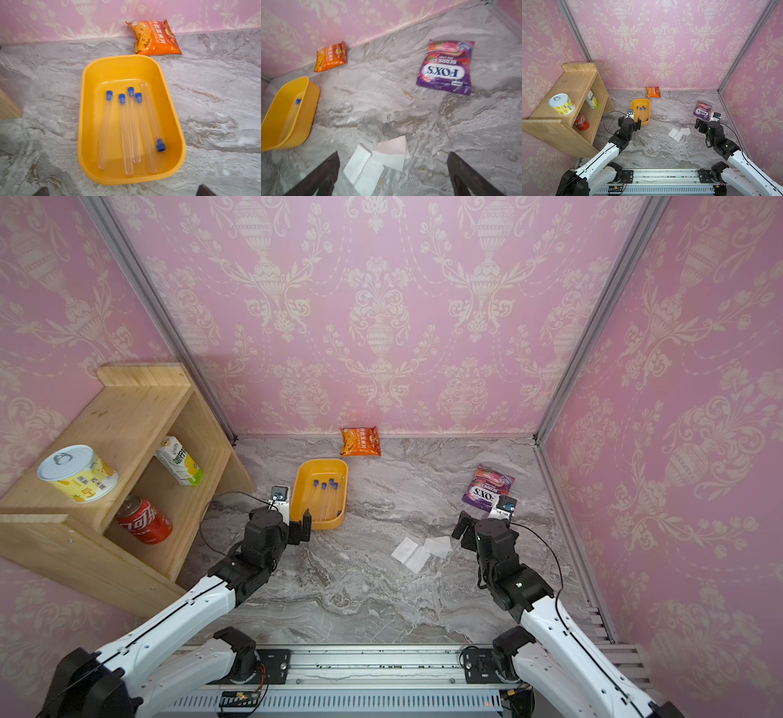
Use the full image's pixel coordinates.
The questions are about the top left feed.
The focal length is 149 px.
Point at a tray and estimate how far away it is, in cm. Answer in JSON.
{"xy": [120, 69], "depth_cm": 36.0}
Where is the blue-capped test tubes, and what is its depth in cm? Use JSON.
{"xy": [126, 136], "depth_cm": 30.3}
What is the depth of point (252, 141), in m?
0.30
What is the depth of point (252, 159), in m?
0.28
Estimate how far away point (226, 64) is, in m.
0.42
